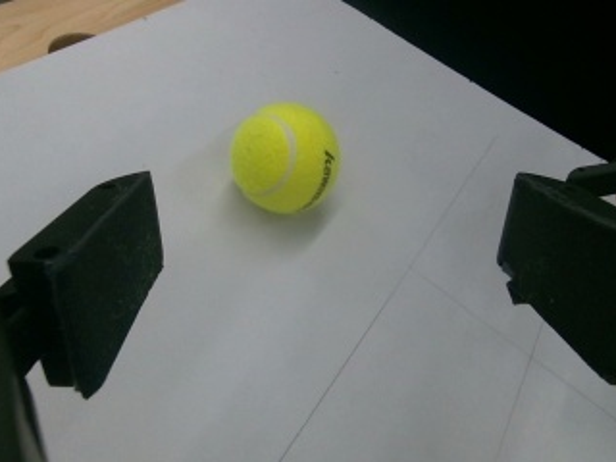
true width of the tennis ball: 6.2 cm
